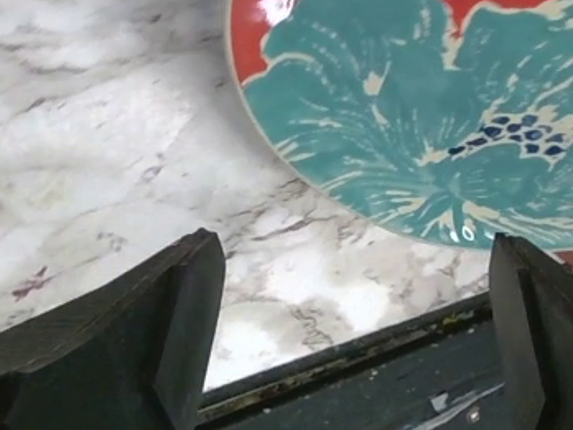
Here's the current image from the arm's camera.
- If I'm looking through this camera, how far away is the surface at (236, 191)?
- 11.4 in or so.
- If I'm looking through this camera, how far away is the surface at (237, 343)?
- 12.8 in or so.
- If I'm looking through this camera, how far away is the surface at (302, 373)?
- 14.2 in or so.
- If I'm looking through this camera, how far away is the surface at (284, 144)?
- 9.8 in or so.
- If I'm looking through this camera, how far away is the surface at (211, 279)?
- 5.7 in or so.
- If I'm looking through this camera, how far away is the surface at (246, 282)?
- 12.3 in or so.
